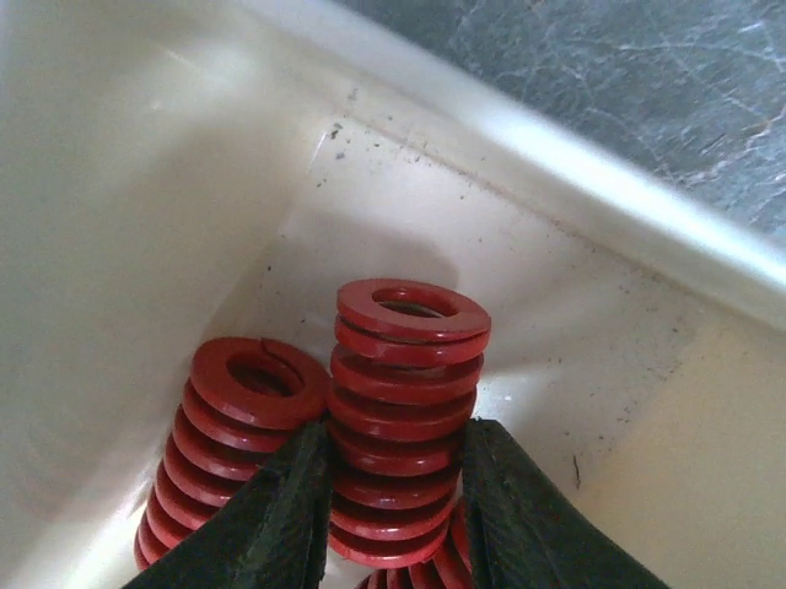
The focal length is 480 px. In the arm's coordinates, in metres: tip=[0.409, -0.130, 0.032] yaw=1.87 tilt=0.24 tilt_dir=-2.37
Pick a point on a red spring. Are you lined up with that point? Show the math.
Red spring: at (413, 338)
Where the gripper would land: (404, 467)
Gap right in the picture ≈ 0.003 m
Gap up in the picture ≈ 0.029 m
Picture right, in the arm's axes = (cos(yaw), sin(yaw)) = (cos(1.87), sin(1.87)) = (-0.295, 0.956)
Picture up, in the arm's axes = (-sin(yaw), cos(yaw)) = (-0.956, -0.295)
Move = gap right × picture right + gap up × picture up = 0.003 × (-0.295, 0.956) + 0.029 × (-0.956, -0.295) = (-0.029, -0.006) m
New position = tip + move = (0.409, -0.130) + (-0.029, -0.006) = (0.380, -0.136) m
Length of the move = √((-0.029)² + (-0.006)²) = 0.030 m
Lined up (within 0.02 m)? 0.030 ≥ 0.02, so no
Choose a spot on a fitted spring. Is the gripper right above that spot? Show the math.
Fitted spring: at (448, 569)
Where the gripper would land: (404, 467)
Gap right in the picture ≈ 0.009 m
Gap up in the picture ≈ -0.024 m
Picture right, in the arm's axes = (cos(yaw), sin(yaw)) = (cos(1.87), sin(1.87)) = (-0.295, 0.956)
Picture up, in the arm's axes = (-sin(yaw), cos(yaw)) = (-0.956, -0.295)
Move = gap right × picture right + gap up × picture up = 0.009 × (-0.295, 0.956) + (-0.024) × (-0.956, -0.295) = (0.020, 0.016) m
New position = tip + move = (0.409, -0.130) + (0.020, 0.016) = (0.429, -0.114) m
Length of the move = √(0.020² + 0.016²) = 0.026 m
Lined up (within 0.02 m)? 0.026 ≥ 0.02, so no
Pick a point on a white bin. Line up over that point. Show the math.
White bin: at (214, 162)
Where the gripper would land: (404, 467)
Gap right in the picture ≈ -0.045 m
Gap up in the picture ≈ 0.060 m
Picture right, in the arm's axes = (cos(yaw), sin(yaw)) = (cos(1.87), sin(1.87)) = (-0.295, 0.956)
Picture up, in the arm's axes = (-sin(yaw), cos(yaw)) = (-0.956, -0.295)
Move = gap right × picture right + gap up × picture up = -0.045 × (-0.295, 0.956) + 0.060 × (-0.956, -0.295) = (-0.044, -0.061) m
New position = tip + move = (0.409, -0.130) + (-0.044, -0.061) = (0.365, -0.191) m
Length of the move = √((-0.044)² + (-0.061)²) = 0.075 m
Lined up to begin with (within 0.02 m)? 0.075 ≥ 0.02, so no
